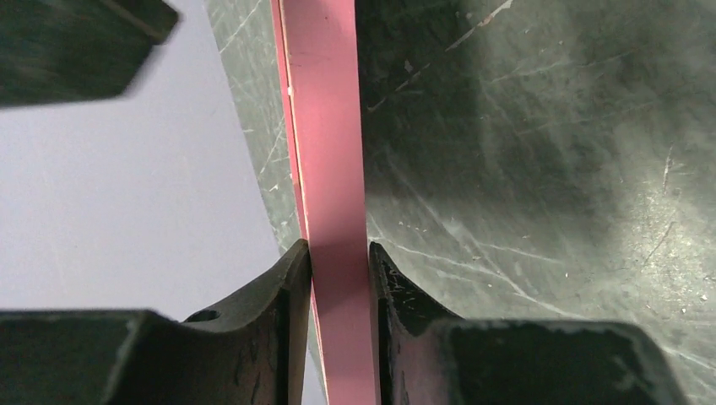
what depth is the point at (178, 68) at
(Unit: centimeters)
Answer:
62.9 centimeters
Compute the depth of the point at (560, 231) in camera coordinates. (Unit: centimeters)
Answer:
19.6 centimeters
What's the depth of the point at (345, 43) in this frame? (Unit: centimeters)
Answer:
11.0 centimeters
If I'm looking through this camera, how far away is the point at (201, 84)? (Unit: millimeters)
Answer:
643 millimeters
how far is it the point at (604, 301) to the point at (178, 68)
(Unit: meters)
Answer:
0.686 meters
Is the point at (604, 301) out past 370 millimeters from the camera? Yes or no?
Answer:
no
